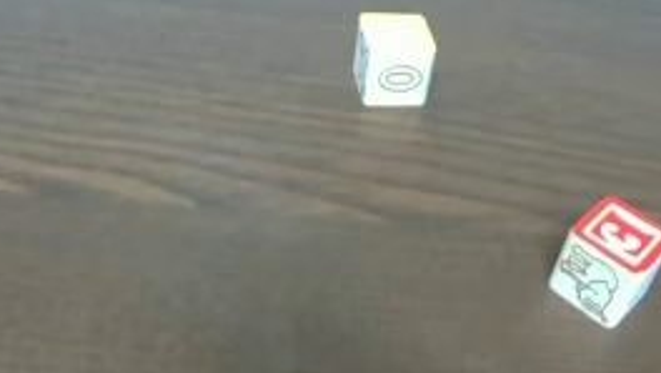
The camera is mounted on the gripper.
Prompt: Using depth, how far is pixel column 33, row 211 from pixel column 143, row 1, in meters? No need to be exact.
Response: 0.15 meters

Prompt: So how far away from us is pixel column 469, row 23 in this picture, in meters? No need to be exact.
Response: 0.44 meters

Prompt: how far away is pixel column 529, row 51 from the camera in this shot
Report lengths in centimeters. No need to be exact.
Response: 42 centimeters

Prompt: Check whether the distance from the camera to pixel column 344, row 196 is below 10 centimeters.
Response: nope

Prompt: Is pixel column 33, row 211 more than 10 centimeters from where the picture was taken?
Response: yep

